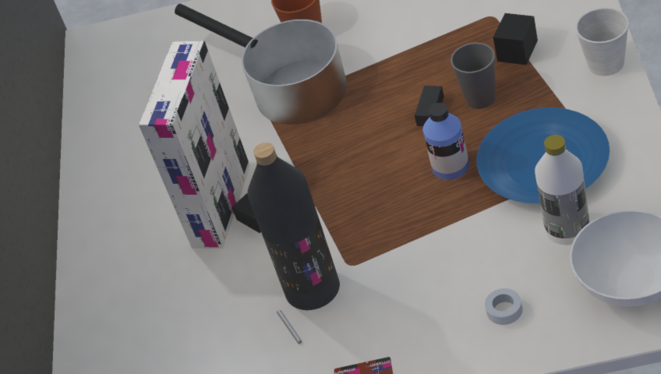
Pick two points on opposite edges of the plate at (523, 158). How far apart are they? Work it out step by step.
Physical size: about 21.1 cm
Edges: (479, 173), (605, 133)
Size in pixels = sqrt((605 - 479)^2 + (173 - 133)^2) = 132 px
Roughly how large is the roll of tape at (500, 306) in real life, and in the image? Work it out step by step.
Physical size: about 5.4 cm
Edges: (485, 306), (521, 306)
Size in pixels = 521 - 485 = 36 px
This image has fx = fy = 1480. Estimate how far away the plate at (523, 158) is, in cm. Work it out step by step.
Depth = focal length * physical size / size in pixels = 1480 * 21.1 / 132 = 236.6 cm
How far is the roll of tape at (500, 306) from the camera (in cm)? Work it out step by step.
Depth = focal length * physical size / size in pixels = 1480 * 5.4 / 36 = 222.0 cm
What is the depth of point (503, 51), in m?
2.55
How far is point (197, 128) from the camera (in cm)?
230.0
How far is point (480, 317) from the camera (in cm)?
220.2
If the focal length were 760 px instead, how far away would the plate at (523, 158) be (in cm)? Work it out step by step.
Depth = focal length * physical size / size in pixels = 760 * 21.1 / 132 = 121.5 cm
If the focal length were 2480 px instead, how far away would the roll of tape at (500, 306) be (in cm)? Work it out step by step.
Depth = focal length * physical size / size in pixels = 2480 * 5.4 / 36 = 372.0 cm
